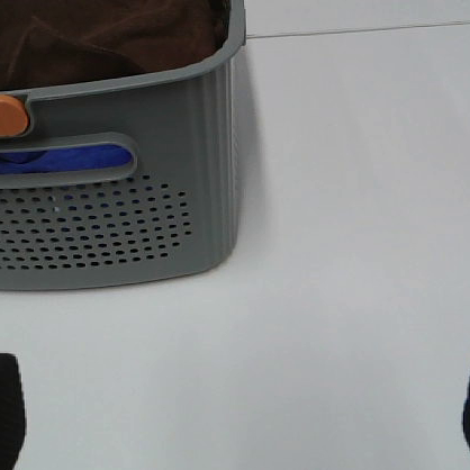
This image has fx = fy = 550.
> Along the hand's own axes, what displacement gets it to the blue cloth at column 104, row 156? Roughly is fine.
left by 8 cm, then up by 0 cm, then forward by 24 cm
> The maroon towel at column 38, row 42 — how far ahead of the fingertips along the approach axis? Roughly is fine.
approximately 38 cm
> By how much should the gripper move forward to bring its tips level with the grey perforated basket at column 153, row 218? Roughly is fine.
approximately 27 cm
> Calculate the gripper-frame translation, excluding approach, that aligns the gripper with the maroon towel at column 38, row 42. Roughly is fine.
left by 16 cm, then up by 7 cm
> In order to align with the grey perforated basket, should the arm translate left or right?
left
